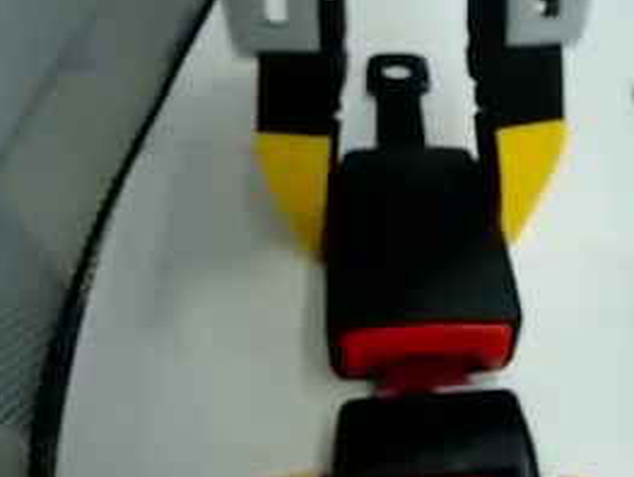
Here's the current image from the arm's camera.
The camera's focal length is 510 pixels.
The z-distance from the camera to the point at <182, 177> is 0.201 m.
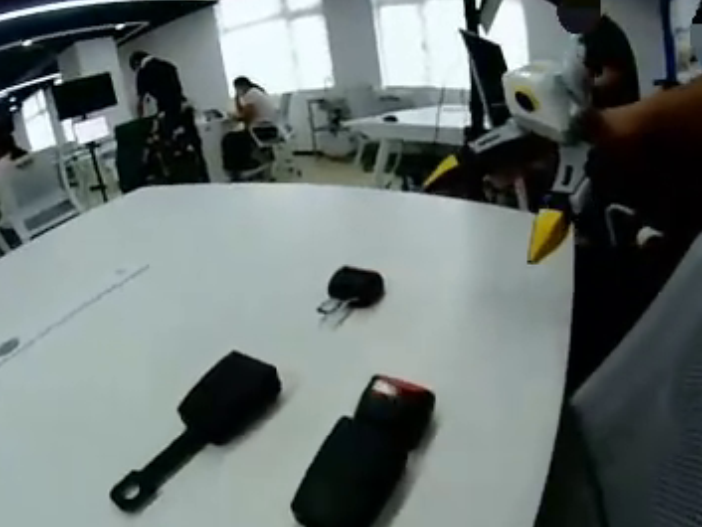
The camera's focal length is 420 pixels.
The z-distance from the camera to the point at <16, 44> is 3.772 m.
